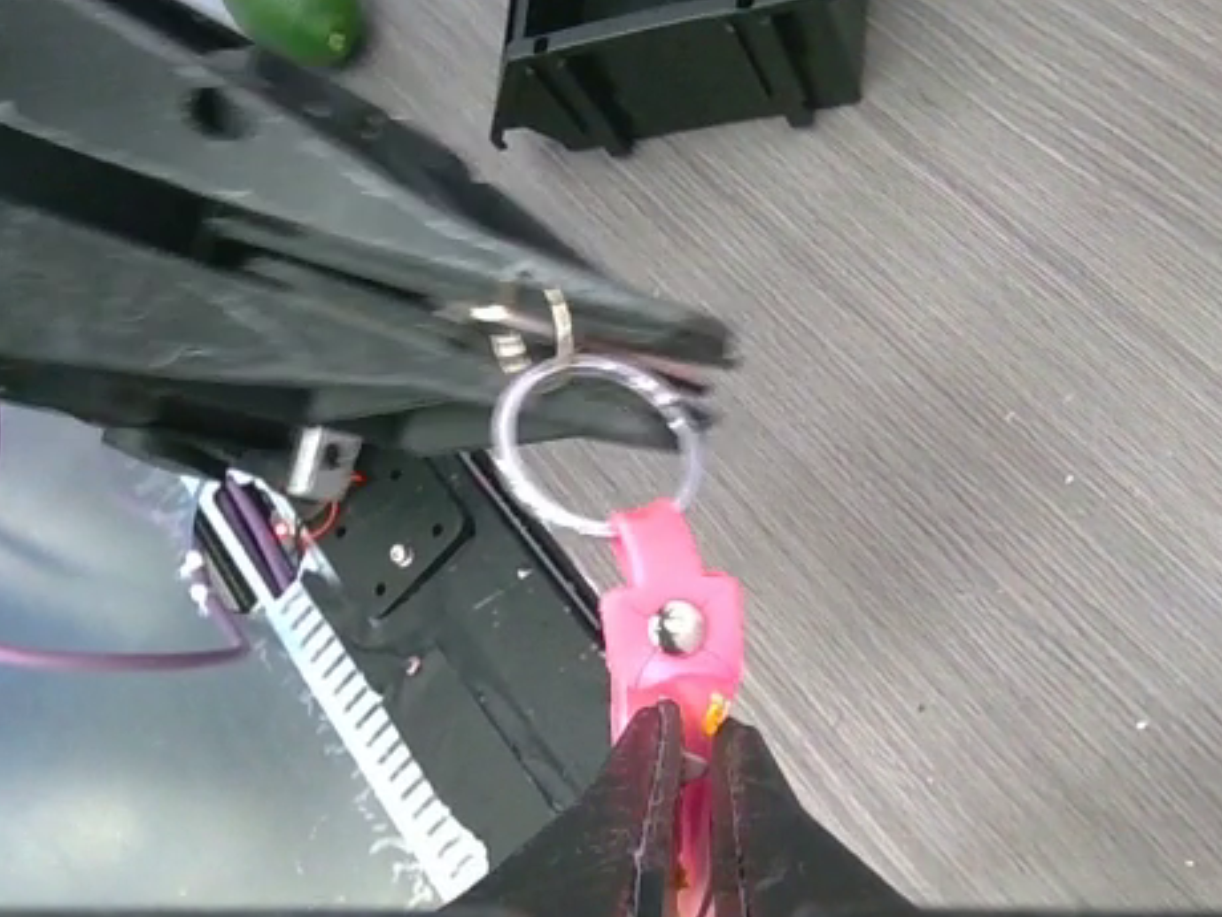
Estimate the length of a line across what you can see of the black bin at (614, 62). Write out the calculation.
Real size ≈ 14.8 cm
Edge pixels: (503, 67), (862, 67)
Apparent size = 862 - 503 = 359 px
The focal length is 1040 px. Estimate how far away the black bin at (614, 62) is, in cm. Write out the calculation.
Depth = focal length * real size / apparent size = 1040 * 14.8 / 359 = 42.9 cm
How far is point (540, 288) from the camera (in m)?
0.160
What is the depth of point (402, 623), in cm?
48.7
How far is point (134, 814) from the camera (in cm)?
53.0
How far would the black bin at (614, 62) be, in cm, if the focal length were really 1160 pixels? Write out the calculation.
Depth = focal length * real size / apparent size = 1160 * 14.8 / 359 = 47.8 cm
